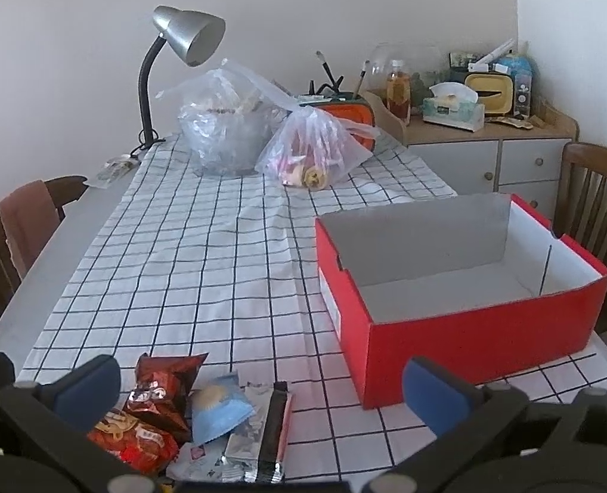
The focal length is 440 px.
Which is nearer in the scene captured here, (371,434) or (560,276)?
(371,434)

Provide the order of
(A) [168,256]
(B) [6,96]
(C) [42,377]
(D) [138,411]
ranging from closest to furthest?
(D) [138,411] < (C) [42,377] < (A) [168,256] < (B) [6,96]

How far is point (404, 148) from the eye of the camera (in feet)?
3.446

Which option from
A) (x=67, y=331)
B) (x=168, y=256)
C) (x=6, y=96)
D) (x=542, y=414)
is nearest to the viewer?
(x=542, y=414)

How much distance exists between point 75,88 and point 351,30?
84.9 cm

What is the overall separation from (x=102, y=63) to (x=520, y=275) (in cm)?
120.1

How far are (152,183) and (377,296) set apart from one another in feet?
2.103

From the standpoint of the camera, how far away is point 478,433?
2.74 inches

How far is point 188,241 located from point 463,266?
1.416ft

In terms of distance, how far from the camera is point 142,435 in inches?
13.06

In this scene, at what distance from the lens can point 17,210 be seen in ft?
2.930

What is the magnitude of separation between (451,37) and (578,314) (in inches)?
46.54

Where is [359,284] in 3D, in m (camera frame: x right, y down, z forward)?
(0.073, 0.049, 0.577)

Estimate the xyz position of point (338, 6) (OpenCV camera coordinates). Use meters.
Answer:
(0.116, -0.715, 1.187)

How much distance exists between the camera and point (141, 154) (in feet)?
3.760

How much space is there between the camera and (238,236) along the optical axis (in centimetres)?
72.1

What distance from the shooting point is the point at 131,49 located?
1.134 m

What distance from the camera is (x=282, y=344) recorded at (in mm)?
490

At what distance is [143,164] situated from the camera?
3.440 feet

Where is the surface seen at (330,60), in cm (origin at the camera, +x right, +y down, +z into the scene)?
(8.9, -56.0, 126.0)

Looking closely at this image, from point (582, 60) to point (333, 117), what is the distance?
86.2 centimetres

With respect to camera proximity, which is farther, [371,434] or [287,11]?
[287,11]
